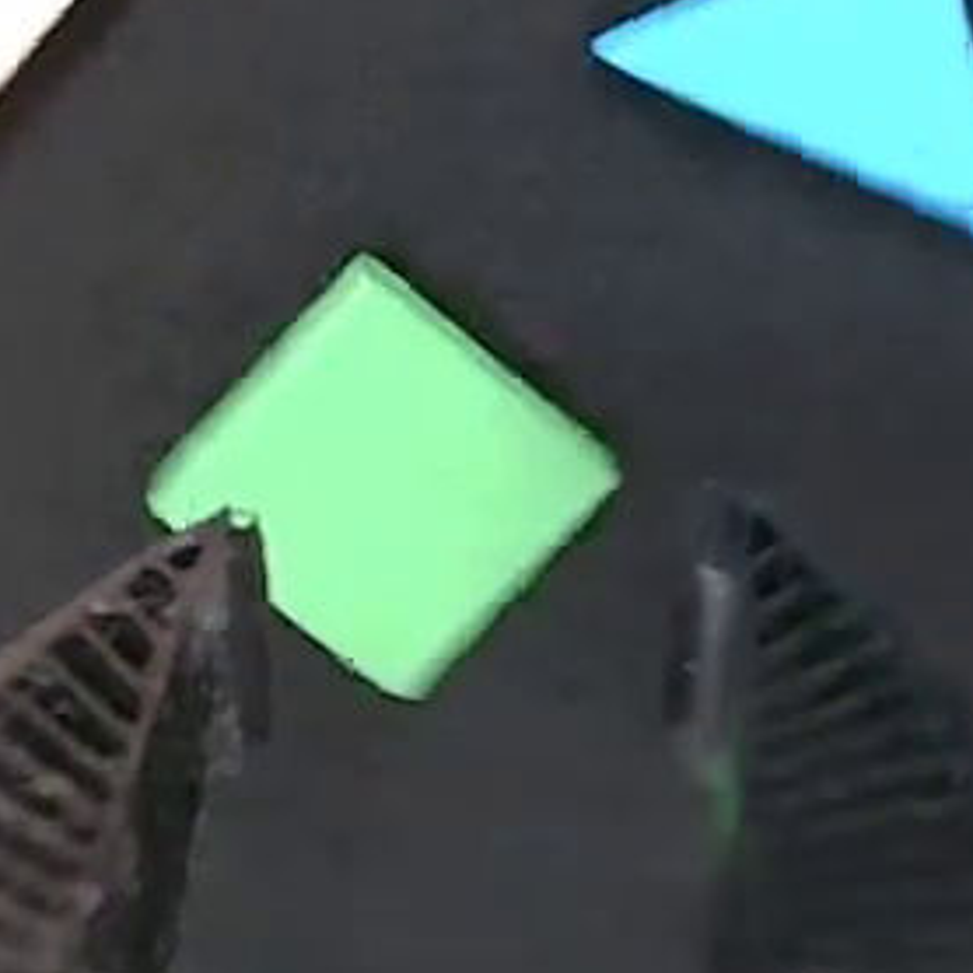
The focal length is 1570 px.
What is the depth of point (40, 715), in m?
0.10
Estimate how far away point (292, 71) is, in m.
0.16
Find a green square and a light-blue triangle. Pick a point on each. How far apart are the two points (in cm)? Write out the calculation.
Green square: at (383, 463), depth: about 16.7 cm
Light-blue triangle: at (848, 64), depth: about 15.6 cm
Difference in the image plane: about 6.1 cm
Depth difference = 16.7 - 15.6 = 1.1 cm
Total distance = sqrt(difference in the image plane^2 + depth difference^2) = sqrt(6.1^2 + 1.1^2) = 6.2 cm
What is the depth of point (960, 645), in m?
0.19
